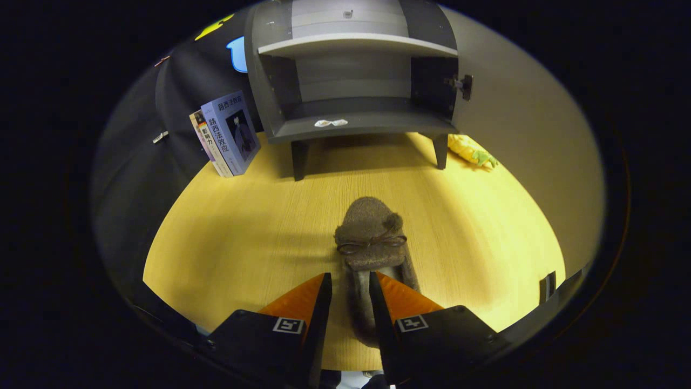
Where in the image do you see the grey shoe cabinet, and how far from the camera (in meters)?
(356, 127), 0.263 meters

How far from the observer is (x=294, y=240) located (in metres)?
0.262

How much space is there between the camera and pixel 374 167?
1.231ft

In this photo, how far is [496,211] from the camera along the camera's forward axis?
26.3 centimetres

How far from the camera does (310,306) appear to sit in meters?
0.091

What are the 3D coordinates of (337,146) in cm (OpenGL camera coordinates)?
(-3.4, 16.7, -44.8)

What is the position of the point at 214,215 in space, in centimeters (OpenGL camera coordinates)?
(-29.9, -3.6, -30.6)

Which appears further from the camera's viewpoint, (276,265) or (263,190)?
(263,190)

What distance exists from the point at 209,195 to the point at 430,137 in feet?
1.820

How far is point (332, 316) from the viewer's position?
0.178 meters

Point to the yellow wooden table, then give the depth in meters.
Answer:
(243, 242), 0.260 meters

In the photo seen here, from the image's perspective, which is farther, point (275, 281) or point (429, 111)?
point (429, 111)

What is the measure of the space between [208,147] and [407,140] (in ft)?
1.758

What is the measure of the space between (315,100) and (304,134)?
0.966 feet

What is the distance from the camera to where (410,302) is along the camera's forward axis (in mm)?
91

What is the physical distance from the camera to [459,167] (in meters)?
0.360

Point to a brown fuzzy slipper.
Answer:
(370,234)

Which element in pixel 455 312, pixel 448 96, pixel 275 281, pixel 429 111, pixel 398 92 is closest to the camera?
pixel 455 312

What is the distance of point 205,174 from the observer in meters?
0.431

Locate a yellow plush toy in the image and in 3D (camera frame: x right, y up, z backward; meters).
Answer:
[471,151], at (0.291, 0.138, -0.338)

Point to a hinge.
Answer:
(462,85)

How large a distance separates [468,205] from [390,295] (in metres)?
0.274
